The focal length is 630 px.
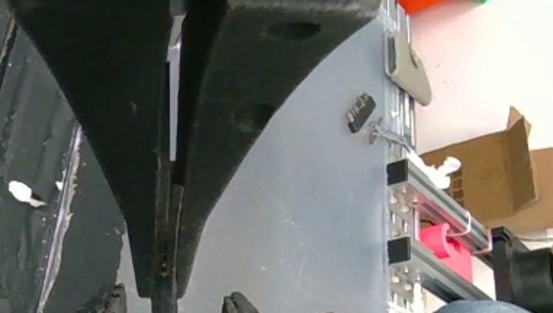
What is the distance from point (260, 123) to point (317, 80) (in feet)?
2.05

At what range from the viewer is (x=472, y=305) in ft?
2.69

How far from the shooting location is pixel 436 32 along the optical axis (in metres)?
2.91

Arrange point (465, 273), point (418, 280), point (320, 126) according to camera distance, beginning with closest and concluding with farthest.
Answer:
point (320, 126) → point (418, 280) → point (465, 273)

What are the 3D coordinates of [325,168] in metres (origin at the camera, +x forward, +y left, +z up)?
(0.706, -0.051, -0.015)

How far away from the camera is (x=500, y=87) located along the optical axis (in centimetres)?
261.6

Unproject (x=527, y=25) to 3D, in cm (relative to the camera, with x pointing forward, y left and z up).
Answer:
(268.1, -96.2, 50.2)

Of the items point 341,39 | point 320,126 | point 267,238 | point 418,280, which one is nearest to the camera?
point 341,39

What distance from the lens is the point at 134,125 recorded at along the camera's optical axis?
0.384 ft

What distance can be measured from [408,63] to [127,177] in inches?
33.93

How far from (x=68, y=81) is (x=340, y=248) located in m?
0.60

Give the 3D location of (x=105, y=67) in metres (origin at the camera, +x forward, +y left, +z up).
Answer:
(0.100, 0.028, 0.014)

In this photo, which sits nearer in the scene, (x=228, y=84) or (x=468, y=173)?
(x=228, y=84)

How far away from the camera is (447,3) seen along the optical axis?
2.95 m

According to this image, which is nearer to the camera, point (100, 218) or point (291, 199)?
point (100, 218)

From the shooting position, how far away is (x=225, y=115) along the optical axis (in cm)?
12.0

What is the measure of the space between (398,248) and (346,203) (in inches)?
4.12

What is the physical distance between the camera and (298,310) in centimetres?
59.1

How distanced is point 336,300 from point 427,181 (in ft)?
0.93

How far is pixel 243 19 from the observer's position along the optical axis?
0.09m

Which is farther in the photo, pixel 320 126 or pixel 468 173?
pixel 468 173

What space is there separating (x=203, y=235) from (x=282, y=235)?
111 mm

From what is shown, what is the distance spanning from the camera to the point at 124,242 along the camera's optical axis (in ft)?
1.44
